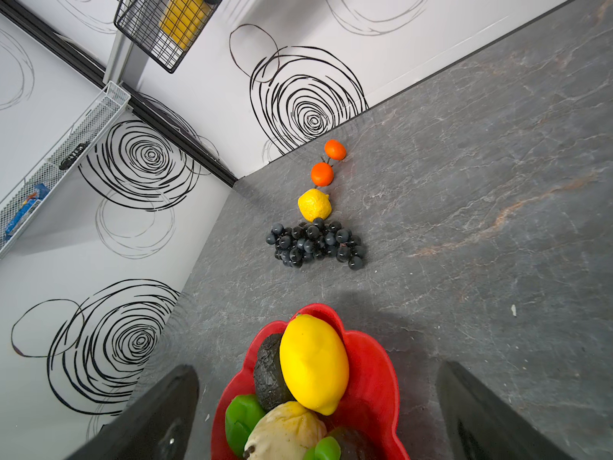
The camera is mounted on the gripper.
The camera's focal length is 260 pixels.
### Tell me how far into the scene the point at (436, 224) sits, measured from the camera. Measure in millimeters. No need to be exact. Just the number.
299

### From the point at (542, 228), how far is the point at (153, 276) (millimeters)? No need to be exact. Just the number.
869

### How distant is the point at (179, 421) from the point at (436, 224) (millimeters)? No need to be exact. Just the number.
296

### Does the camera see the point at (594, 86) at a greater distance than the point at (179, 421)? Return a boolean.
true

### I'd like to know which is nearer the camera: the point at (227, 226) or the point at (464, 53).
point at (464, 53)

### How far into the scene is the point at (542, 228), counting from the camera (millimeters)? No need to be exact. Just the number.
223

